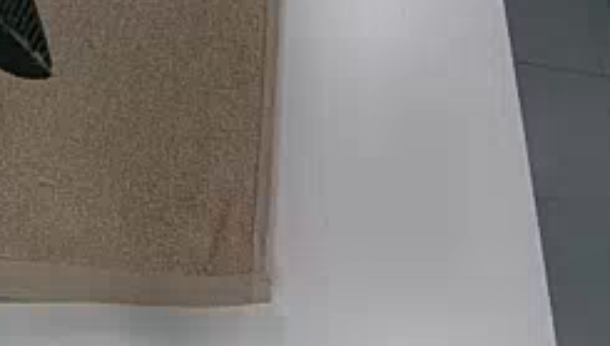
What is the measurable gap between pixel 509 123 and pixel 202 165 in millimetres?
224

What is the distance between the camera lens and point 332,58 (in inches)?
13.84

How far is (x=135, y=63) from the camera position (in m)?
0.294

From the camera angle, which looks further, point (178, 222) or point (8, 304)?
point (178, 222)

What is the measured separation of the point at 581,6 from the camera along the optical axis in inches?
70.11

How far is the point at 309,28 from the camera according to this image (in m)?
0.352

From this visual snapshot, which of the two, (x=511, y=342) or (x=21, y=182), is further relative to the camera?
(x=511, y=342)

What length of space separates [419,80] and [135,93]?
0.616ft

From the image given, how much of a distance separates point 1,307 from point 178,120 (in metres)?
0.129

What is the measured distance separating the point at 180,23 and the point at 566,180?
146.6 cm

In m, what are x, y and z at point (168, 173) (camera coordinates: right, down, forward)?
(-0.073, 0.000, 0.283)

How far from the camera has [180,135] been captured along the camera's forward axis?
0.292m

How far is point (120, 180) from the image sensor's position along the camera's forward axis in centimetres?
27.2

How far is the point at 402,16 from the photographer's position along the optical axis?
0.383 metres

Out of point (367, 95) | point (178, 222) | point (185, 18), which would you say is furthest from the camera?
point (367, 95)

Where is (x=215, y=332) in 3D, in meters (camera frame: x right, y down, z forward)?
(-0.047, 0.083, 0.275)

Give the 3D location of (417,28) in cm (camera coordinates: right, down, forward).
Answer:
(7.6, -9.8, 38.5)

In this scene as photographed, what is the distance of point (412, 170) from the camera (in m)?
0.351

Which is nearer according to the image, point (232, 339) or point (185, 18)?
point (232, 339)

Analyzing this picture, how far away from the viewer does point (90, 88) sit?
28.1 centimetres

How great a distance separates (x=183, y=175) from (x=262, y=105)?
0.064 metres

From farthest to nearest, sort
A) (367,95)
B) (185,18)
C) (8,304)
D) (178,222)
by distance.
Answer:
(367,95) → (185,18) → (178,222) → (8,304)

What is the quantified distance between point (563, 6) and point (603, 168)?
517 mm
